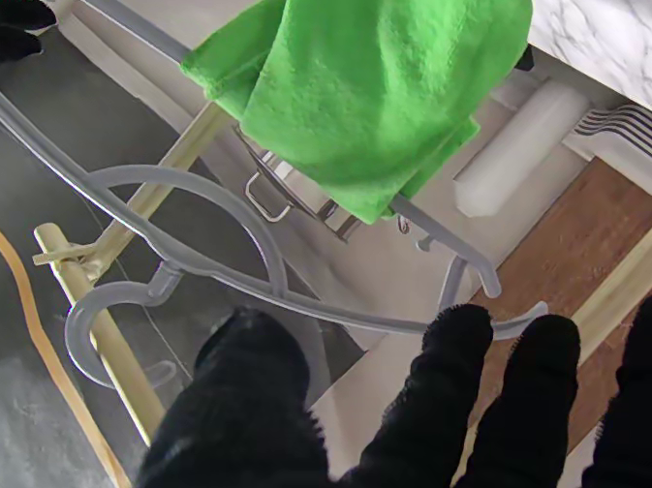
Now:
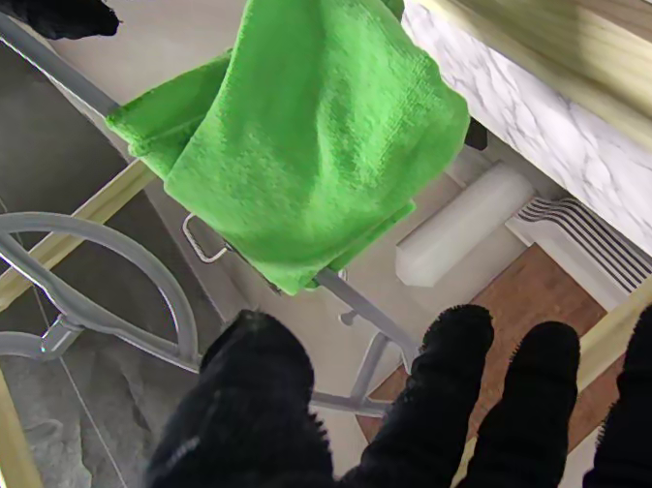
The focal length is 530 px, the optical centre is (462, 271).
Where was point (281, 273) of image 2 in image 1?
[359, 200]
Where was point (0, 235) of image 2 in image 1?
[99, 190]
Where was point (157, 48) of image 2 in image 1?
[194, 22]
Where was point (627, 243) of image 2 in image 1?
out of view
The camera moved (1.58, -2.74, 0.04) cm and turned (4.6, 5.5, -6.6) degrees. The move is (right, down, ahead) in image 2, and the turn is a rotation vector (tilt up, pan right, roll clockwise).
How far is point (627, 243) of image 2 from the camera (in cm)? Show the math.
In image 1: out of view, so can't triangulate
Depth ≈ 48.5 cm
